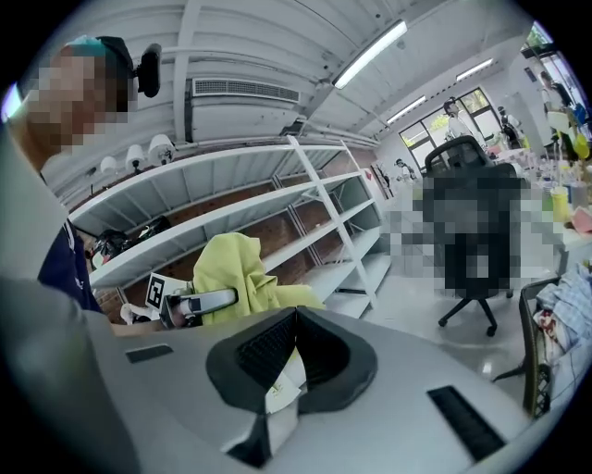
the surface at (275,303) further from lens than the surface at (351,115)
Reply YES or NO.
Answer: NO.
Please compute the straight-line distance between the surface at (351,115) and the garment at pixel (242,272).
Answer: 378.4 centimeters.
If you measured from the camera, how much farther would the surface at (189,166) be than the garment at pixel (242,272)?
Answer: 51.0 centimeters.
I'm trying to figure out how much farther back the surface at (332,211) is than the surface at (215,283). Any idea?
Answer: 101.0 centimeters.
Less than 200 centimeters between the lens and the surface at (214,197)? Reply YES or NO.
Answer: YES.
